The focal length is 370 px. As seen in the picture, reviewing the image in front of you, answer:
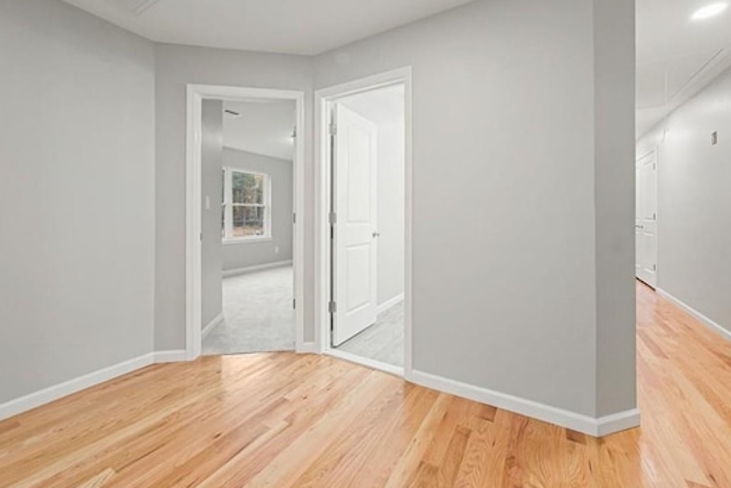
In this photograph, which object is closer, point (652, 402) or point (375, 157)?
point (652, 402)

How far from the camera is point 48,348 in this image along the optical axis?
220cm

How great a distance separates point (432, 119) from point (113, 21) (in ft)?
7.22

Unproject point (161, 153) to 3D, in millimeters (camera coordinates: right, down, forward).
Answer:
(-1516, -680, 2685)

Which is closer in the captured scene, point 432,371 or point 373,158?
point 432,371

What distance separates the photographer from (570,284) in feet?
6.31

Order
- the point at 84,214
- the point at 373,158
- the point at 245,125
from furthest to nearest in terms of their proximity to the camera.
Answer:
1. the point at 245,125
2. the point at 373,158
3. the point at 84,214

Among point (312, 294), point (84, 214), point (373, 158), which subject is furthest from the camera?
point (373, 158)

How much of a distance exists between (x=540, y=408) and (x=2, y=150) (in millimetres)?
3196

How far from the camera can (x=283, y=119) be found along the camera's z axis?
17.1 ft

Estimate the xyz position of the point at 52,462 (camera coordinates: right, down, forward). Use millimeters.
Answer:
(-1383, 956, 1672)

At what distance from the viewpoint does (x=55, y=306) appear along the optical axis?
2.22 metres

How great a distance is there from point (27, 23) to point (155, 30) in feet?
2.24

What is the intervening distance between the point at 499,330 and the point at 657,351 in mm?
1803

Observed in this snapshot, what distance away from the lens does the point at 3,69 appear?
6.32 feet

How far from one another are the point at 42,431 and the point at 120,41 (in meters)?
2.39

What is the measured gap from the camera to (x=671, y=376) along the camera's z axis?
2547 mm

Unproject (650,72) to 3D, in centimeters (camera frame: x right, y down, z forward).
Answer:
(254, -154, 325)

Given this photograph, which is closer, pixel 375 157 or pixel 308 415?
pixel 308 415

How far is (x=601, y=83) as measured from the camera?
181cm

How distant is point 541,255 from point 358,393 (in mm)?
1342

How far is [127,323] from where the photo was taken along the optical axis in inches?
103

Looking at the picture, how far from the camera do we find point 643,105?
430 centimetres
